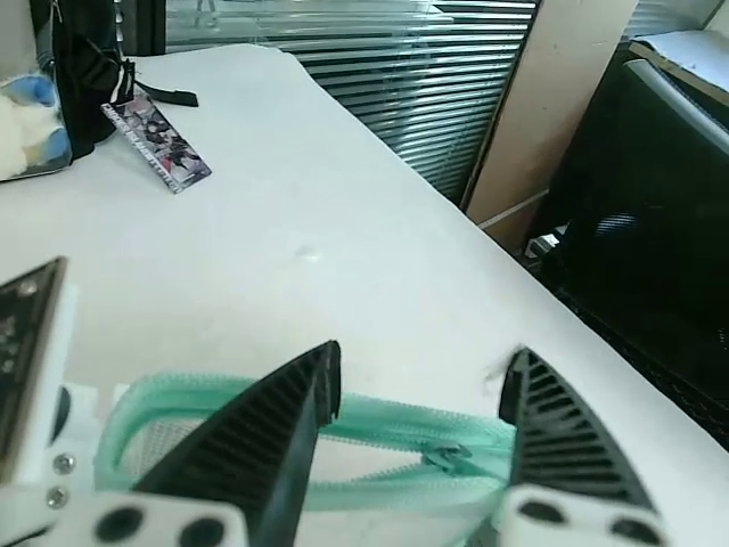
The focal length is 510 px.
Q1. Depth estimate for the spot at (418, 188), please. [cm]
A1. 58.7 centimetres from the camera.

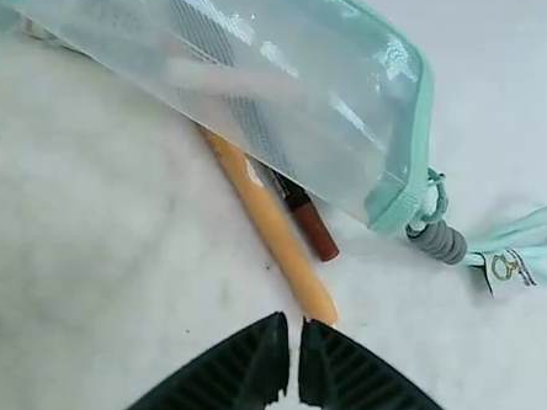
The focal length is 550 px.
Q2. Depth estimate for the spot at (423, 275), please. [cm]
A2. 26.1 centimetres from the camera.

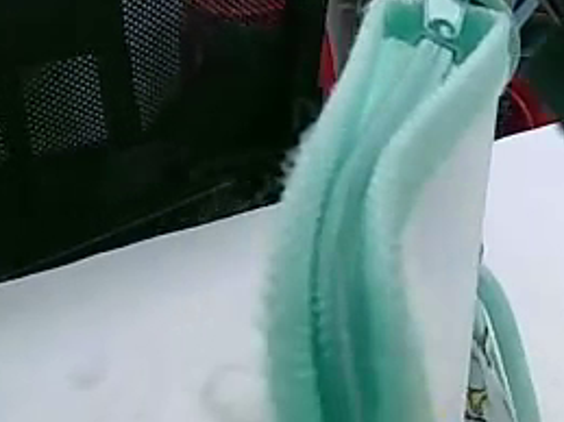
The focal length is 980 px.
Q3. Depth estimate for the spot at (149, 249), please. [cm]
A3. 53.3 centimetres from the camera.

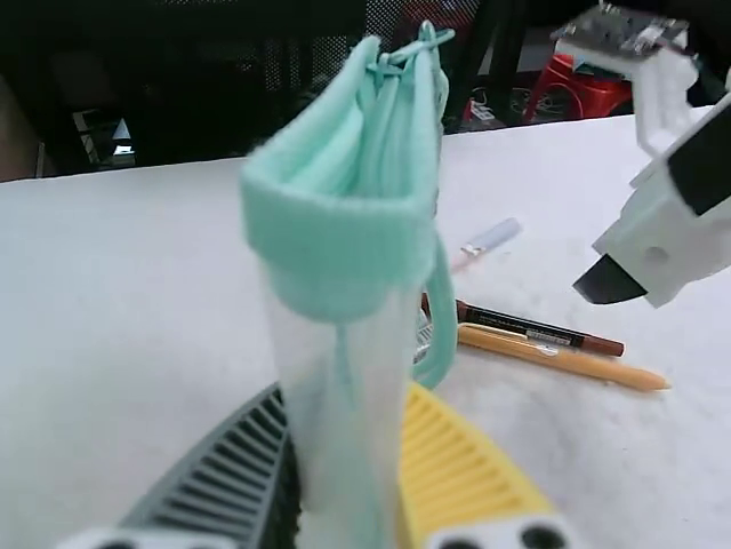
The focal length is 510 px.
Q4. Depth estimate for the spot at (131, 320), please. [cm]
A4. 33.3 centimetres from the camera.

